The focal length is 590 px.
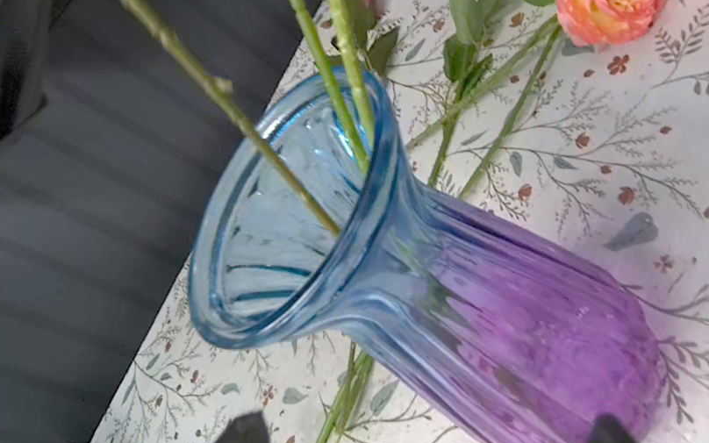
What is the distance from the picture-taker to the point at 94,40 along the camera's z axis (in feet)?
2.369

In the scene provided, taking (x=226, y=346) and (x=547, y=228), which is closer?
(x=226, y=346)

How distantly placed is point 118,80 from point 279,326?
65.3 centimetres

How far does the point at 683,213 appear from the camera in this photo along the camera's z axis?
1.064 ft

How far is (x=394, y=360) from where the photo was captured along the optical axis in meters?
0.242

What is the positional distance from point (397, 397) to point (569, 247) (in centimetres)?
15.5

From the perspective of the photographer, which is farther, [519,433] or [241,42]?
[241,42]

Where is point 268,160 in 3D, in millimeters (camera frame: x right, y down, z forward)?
(-34, -25, 247)

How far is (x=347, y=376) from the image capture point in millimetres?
478

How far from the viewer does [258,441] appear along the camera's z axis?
9.8 centimetres

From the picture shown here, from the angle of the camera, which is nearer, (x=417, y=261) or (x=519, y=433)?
(x=417, y=261)

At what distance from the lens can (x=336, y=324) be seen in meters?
0.207

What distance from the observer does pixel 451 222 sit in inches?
9.06

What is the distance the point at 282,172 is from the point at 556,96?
28.0 cm

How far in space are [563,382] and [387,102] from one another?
0.142m

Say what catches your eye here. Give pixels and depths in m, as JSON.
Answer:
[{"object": "blue-and-purple vase", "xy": [435, 272], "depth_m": 0.223}]

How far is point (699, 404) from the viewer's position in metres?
0.288

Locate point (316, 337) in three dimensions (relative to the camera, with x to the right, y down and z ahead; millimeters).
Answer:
(-28, 86, 526)
